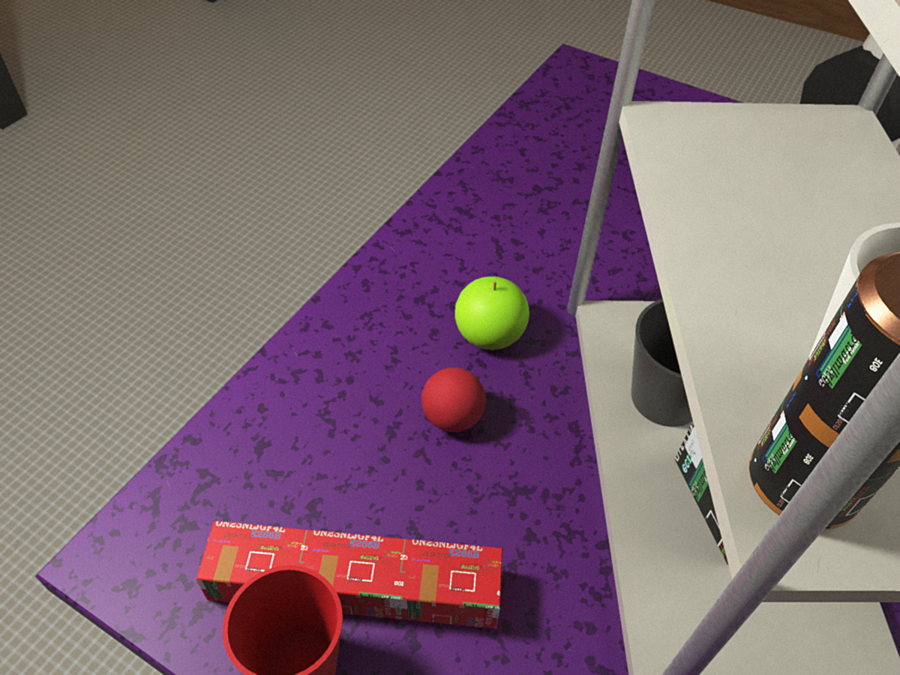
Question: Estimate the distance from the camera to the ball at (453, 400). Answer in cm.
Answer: about 63.6 centimeters

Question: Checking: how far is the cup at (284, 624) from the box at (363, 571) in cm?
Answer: about 6.4 centimeters

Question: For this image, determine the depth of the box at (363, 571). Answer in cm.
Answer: about 55.3 centimeters

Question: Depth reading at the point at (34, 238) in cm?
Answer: about 186.8 centimeters

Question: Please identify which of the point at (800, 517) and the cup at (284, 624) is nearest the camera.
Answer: the point at (800, 517)

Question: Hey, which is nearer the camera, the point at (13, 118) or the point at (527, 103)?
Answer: the point at (527, 103)

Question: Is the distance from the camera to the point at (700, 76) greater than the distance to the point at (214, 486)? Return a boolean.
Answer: true

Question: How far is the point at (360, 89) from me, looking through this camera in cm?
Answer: about 229.9 centimeters

